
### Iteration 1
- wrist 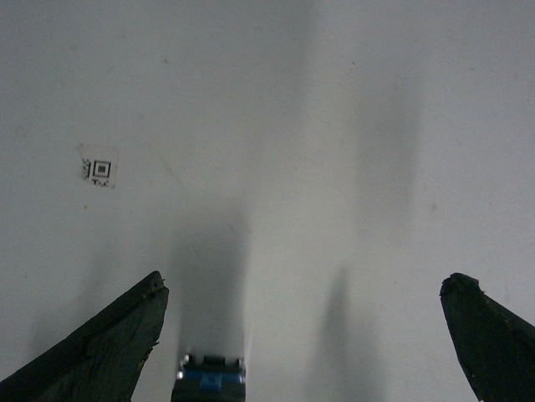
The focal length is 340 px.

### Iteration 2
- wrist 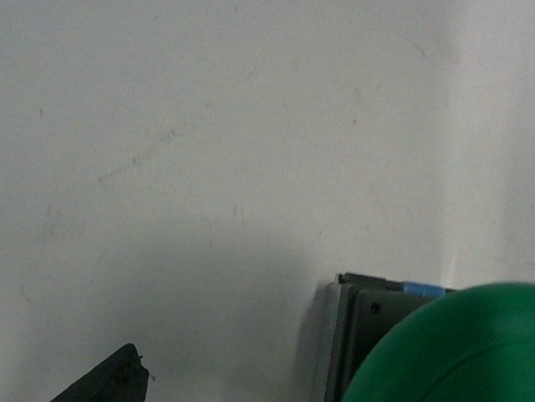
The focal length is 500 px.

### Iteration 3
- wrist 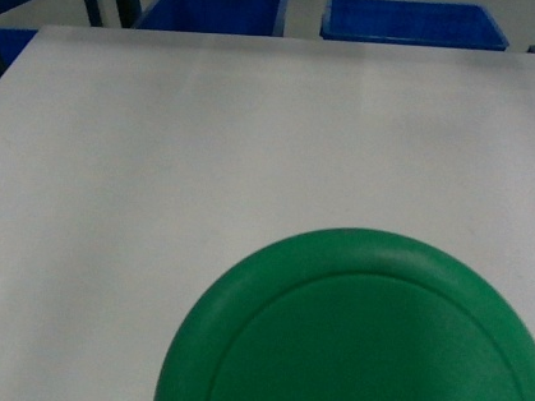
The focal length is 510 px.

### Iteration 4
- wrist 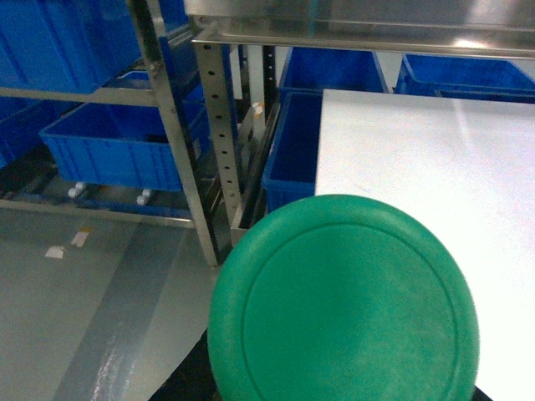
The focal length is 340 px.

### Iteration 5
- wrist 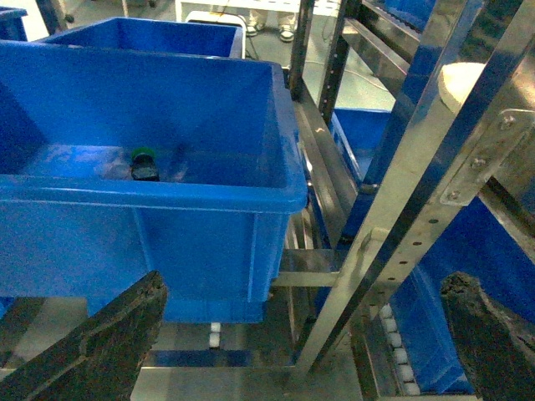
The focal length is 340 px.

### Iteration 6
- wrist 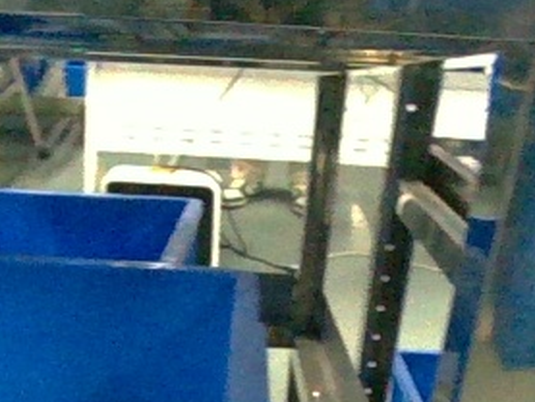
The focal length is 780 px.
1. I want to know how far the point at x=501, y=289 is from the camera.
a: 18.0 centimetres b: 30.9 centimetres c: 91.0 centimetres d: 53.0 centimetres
b
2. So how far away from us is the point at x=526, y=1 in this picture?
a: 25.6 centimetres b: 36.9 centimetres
a
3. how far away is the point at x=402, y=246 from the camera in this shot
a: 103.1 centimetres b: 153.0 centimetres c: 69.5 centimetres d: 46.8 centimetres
a
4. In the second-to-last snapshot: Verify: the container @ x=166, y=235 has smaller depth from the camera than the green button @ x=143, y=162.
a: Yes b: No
a
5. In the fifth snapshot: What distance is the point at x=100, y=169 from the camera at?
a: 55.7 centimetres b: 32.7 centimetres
a
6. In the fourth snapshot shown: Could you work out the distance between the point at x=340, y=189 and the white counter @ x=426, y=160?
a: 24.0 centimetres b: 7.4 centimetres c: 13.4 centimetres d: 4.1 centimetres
c
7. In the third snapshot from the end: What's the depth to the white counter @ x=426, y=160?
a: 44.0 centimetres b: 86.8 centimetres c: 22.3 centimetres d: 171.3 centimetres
a
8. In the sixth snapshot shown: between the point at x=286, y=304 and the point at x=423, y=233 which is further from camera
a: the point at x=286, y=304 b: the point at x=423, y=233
a
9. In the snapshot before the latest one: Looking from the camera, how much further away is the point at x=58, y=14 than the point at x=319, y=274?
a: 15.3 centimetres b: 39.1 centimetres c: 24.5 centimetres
b
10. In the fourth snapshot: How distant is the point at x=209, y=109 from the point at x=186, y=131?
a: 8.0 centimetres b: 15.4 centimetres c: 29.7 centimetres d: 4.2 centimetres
a
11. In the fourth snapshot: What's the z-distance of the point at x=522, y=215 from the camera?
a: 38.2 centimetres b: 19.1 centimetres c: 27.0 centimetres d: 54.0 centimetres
a
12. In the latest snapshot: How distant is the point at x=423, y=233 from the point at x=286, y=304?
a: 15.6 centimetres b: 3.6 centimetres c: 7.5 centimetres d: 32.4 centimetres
d
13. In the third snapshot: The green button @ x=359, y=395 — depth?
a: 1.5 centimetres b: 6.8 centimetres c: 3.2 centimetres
b
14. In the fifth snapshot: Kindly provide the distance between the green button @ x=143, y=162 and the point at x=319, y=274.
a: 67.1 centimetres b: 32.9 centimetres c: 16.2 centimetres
b
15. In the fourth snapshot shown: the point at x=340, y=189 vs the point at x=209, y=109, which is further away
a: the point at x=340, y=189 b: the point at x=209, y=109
b
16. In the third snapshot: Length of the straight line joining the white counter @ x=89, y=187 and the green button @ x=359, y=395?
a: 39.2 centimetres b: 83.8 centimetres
a
